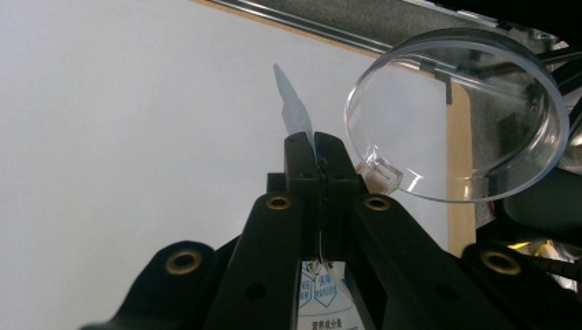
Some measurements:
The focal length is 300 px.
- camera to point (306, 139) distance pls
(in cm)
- About 11.8 centimetres
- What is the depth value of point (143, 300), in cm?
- About 5.2 centimetres
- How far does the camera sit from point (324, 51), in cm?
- About 32.1 centimetres
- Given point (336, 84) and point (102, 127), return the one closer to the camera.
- Point (102, 127)
